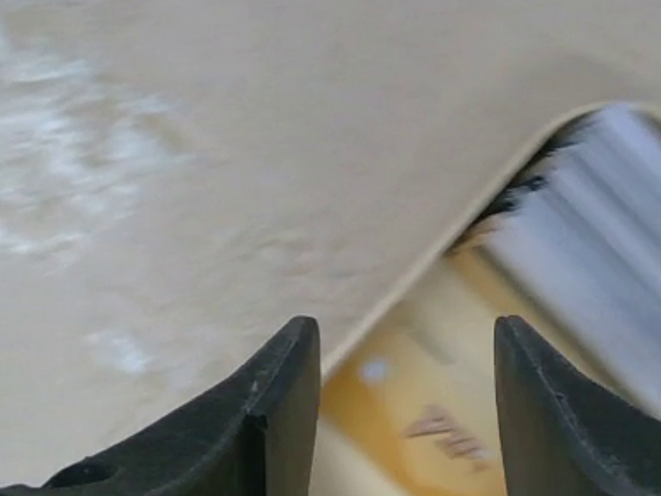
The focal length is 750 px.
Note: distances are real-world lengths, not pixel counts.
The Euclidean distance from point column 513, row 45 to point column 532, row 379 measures 21 cm.
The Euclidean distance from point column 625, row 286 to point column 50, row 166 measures 21 cm.
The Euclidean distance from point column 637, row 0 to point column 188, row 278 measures 20 cm.
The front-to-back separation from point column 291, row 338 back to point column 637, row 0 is 15 cm.
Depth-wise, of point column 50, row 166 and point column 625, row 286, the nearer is point column 625, row 286.
